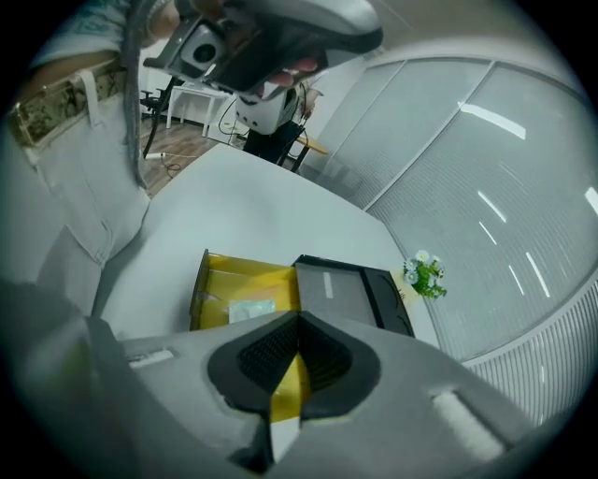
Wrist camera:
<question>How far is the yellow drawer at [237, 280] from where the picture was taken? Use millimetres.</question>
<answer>approx. 198 millimetres</answer>
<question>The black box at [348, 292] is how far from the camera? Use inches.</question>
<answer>approx. 8.5 inches</answer>
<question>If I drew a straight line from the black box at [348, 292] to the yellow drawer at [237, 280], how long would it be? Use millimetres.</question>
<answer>approx. 175 millimetres</answer>
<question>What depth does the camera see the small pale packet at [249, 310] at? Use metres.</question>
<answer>approx. 0.180 metres</answer>
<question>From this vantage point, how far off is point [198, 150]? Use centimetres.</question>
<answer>approx. 155.8 centimetres</answer>
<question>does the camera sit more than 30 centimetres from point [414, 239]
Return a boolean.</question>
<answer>true</answer>
